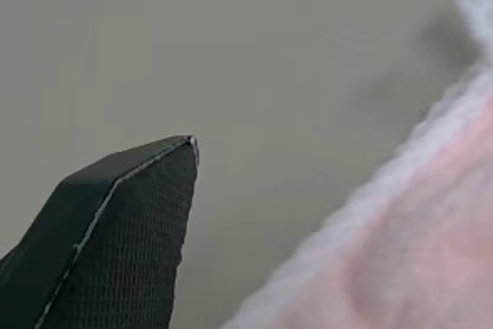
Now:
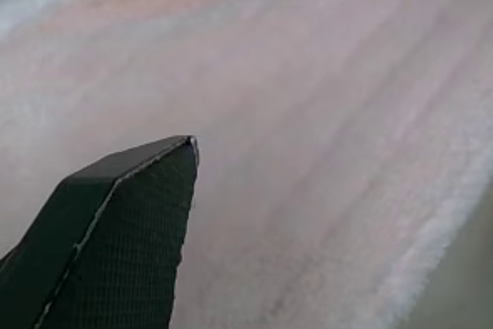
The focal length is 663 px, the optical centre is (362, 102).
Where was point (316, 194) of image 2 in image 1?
out of view
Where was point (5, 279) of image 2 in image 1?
on the gripper
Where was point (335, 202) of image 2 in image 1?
out of view
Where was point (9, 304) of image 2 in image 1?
on the gripper
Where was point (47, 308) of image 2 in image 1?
on the gripper
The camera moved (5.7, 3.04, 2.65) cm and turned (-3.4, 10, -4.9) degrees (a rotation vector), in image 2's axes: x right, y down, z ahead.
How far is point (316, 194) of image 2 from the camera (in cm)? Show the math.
Match in image 1: out of view, so can't triangulate
Depth by eye ~ 12.6 cm
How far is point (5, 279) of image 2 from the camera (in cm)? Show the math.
Match in image 1: it moves with the camera, so can't triangulate
Depth by eye ~ 6.4 cm
